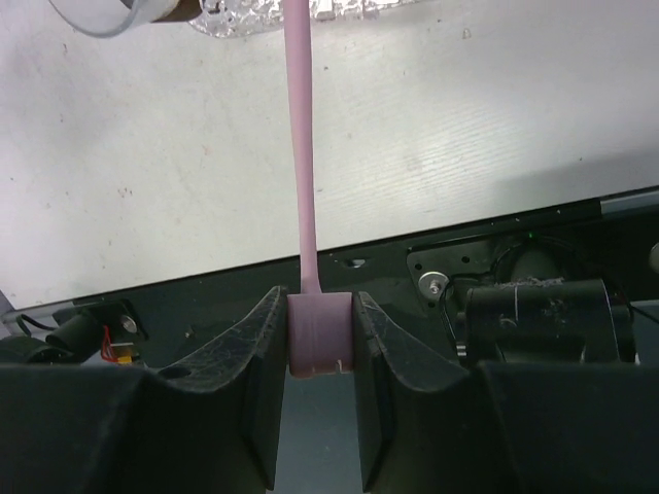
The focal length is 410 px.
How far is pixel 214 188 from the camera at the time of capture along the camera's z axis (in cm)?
40.7

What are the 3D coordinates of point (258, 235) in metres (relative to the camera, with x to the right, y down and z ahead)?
(-0.069, -0.011, 0.413)

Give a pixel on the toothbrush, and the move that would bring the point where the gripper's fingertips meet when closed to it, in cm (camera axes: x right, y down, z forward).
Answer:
(301,154), offset (-0.7, -5.2, -0.2)

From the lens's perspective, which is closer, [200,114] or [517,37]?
[517,37]

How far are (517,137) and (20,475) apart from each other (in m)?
0.307

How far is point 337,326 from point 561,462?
106 mm

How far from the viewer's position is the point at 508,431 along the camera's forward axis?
0.100 ft

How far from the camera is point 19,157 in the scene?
509 mm

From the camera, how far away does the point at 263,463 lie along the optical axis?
0.081m

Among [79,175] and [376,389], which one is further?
[79,175]

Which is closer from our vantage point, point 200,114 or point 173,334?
point 200,114

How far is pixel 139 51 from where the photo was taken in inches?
14.33

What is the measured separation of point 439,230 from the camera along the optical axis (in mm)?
337

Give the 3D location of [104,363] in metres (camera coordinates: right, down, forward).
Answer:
(-0.349, 0.185, 0.628)

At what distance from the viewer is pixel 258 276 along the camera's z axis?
44.0 cm

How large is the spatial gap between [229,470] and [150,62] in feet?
1.281

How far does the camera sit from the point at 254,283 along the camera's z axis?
44.8cm

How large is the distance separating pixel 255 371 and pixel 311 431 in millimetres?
522
